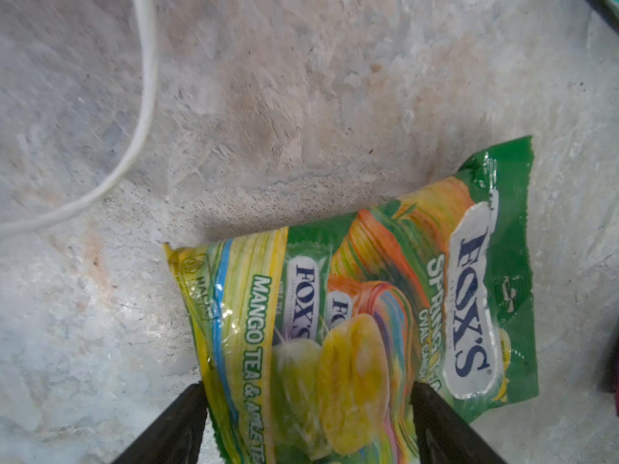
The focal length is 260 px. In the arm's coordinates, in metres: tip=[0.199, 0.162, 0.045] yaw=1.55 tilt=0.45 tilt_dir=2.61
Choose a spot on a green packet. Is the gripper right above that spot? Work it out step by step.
Green packet: at (352, 305)
Going straight down, the gripper lands at: (310, 393)
Error right in the image ≈ 0.012 m
Error up in the image ≈ 0.031 m
Image right, in the arm's axes = (cos(yaw), sin(yaw)) = (cos(1.55), sin(1.55)) = (0.021, 1.000)
Image up, in the arm's axes = (-sin(yaw), cos(yaw)) = (-1.000, 0.021)
Move = error right * image right + error up * image up = 0.012 * (0.021, 1.000) + 0.031 * (-1.000, 0.021) = (-0.031, 0.013) m
Goal = tip + move = (0.199, 0.162) + (-0.031, 0.013) = (0.168, 0.175) m
Distance to move = sqrt((-0.031)^2 + 0.013^2) = 0.034 m
Lined up (within 0.02 m)? 0.034 >= 0.02, so no
